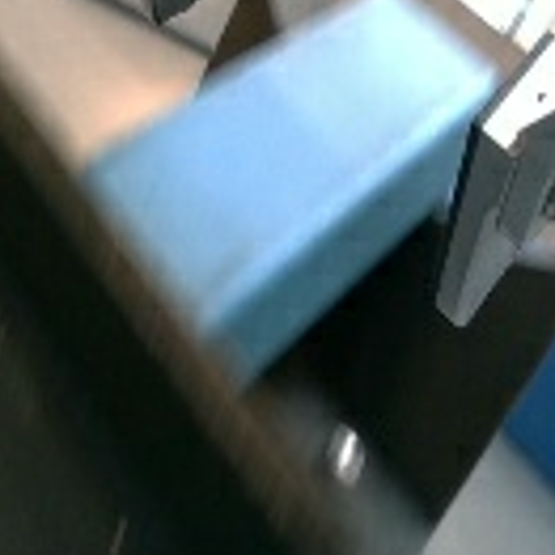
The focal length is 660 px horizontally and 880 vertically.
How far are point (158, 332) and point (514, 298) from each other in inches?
4.07

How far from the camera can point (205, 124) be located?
0.138 meters

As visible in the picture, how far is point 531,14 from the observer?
3065mm

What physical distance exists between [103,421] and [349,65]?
0.082 m

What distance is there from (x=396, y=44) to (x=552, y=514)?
0.176 metres

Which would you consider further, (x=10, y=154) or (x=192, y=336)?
(x=10, y=154)

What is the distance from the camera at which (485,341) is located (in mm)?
168

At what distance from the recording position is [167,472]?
0.382 feet

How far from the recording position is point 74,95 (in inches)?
9.98

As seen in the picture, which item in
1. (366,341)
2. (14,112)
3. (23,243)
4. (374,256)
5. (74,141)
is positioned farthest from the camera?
(74,141)

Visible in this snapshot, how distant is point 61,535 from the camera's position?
0.108 meters

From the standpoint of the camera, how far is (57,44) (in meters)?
0.284

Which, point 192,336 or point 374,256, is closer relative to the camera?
point 192,336

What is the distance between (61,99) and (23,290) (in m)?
0.113

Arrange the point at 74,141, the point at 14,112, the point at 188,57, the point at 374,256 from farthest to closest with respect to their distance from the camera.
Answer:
the point at 188,57 > the point at 74,141 > the point at 374,256 > the point at 14,112

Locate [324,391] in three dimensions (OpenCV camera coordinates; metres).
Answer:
(0.013, 0.024, 0.189)

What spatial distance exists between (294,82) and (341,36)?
0.020 meters

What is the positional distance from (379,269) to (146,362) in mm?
94

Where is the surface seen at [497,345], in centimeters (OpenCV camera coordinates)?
(5.5, 1.3, 16.7)

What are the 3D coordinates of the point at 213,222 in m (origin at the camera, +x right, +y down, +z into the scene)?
(-0.012, -0.008, 0.125)

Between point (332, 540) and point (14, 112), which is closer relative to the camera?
point (332, 540)

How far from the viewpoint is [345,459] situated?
0.156m

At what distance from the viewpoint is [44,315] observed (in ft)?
0.460
